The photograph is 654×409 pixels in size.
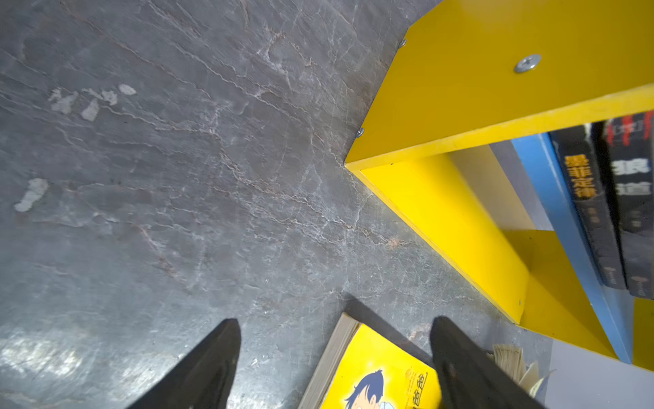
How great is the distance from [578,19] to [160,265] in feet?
0.86

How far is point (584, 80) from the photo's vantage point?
0.318 ft

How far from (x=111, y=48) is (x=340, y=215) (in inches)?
7.52

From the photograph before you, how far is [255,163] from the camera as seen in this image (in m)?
0.18

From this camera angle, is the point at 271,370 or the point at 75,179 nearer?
the point at 75,179

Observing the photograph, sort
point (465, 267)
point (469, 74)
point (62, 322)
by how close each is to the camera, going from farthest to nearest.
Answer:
1. point (465, 267)
2. point (469, 74)
3. point (62, 322)

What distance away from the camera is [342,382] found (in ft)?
0.64

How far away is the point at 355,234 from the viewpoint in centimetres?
23.5

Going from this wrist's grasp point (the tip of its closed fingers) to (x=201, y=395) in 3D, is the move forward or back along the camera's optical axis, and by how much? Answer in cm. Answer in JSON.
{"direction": "back", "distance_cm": 2.2}

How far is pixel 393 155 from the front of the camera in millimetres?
179

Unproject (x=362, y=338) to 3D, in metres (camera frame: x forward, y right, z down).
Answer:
(0.203, 0.028, 0.114)

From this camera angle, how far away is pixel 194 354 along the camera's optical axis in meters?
0.07

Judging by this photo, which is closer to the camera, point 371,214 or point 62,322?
point 62,322

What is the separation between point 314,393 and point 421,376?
0.14 meters

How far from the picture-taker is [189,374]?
64mm

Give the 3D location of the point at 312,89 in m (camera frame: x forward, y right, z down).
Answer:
(0.210, -0.017, -0.096)

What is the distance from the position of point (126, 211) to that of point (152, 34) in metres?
0.10

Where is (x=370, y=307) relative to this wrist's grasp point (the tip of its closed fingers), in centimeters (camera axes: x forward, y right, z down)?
(15.1, 4.3, 5.5)

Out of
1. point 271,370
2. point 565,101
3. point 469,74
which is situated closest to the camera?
point 565,101

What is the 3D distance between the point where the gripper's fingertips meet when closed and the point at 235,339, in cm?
3.8

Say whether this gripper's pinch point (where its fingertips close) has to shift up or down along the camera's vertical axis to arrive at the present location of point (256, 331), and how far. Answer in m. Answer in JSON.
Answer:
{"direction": "down", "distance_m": 0.043}

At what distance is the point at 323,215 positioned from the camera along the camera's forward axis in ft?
0.70

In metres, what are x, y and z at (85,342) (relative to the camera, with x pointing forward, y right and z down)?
(0.127, -0.135, 0.073)

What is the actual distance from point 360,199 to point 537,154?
0.14 metres

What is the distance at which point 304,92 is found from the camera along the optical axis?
20.5cm

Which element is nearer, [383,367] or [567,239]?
[567,239]

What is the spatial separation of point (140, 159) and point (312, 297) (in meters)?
0.16
